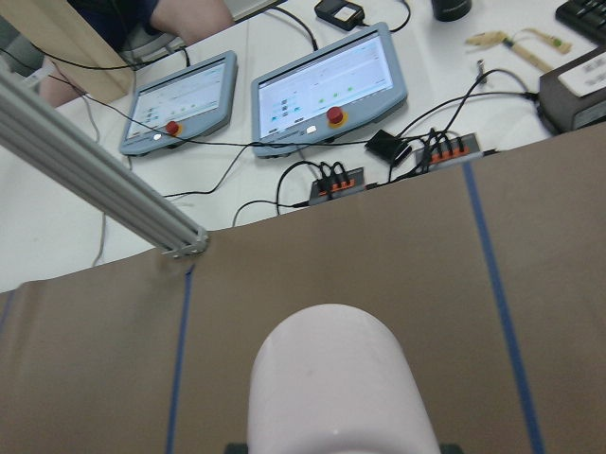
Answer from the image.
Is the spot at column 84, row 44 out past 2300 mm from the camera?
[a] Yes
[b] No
[b]
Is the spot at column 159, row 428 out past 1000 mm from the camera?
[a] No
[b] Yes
[a]
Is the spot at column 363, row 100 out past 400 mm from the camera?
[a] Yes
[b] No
[a]
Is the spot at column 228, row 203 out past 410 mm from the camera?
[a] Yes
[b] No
[a]
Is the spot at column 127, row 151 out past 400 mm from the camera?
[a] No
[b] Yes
[b]
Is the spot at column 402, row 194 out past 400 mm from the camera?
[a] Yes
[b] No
[a]
